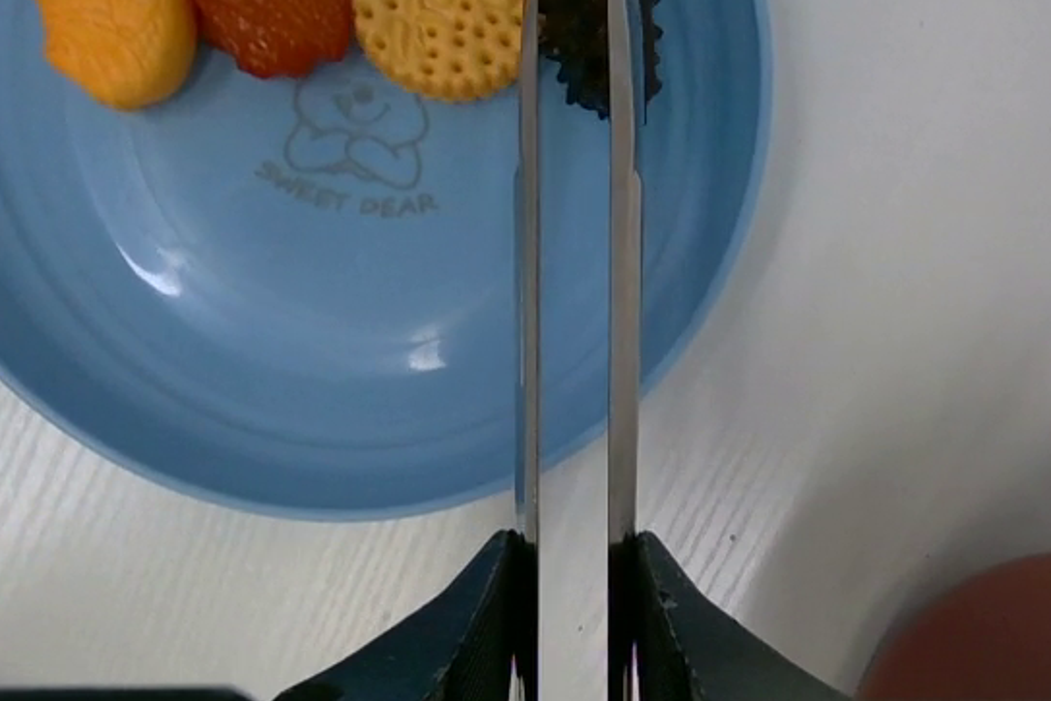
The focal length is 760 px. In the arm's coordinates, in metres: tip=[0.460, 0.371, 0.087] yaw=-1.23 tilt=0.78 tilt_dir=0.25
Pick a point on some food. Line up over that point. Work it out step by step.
Food: at (120, 28)
Going straight down, the gripper lands at: (554, 492)
Error right in the image ≈ -0.098 m
Error up in the image ≈ 0.107 m
Image right, in the arm's axes = (cos(yaw), sin(yaw)) = (cos(-1.23), sin(-1.23)) = (0.334, -0.942)
Image up, in the arm's axes = (-sin(yaw), cos(yaw)) = (0.942, 0.334)
Move = error right × image right + error up × image up = -0.098 × (0.334, -0.942) + 0.107 × (0.942, 0.334) = (0.068, 0.128) m
Target = tip + move = (0.460, 0.371) + (0.068, 0.128) = (0.528, 0.499) m
Distance to move = √(0.068² + 0.128²) = 0.145 m
Lined up to begin with (within 0.02 m)? 0.145 ≥ 0.02, so no
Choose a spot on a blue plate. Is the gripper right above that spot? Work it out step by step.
Blue plate: at (246, 283)
Going straight down, the gripper lands at: (554, 492)
Error right in the image ≈ -0.078 m
Error up in the image ≈ 0.054 m
Image right, in the arm's axes = (cos(yaw), sin(yaw)) = (cos(-1.23), sin(-1.23)) = (0.334, -0.942)
Image up, in the arm's axes = (-sin(yaw), cos(yaw)) = (0.942, 0.334)
Move = error right × image right + error up × image up = -0.078 × (0.334, -0.942) + 0.054 × (0.942, 0.334) = (0.025, 0.092) m
Target = tip + move = (0.460, 0.371) + (0.025, 0.092) = (0.485, 0.463) m
Distance to move = √(0.025² + 0.092²) = 0.095 m
Lined up (within 0.02 m)? 0.095 ≥ 0.02, so no
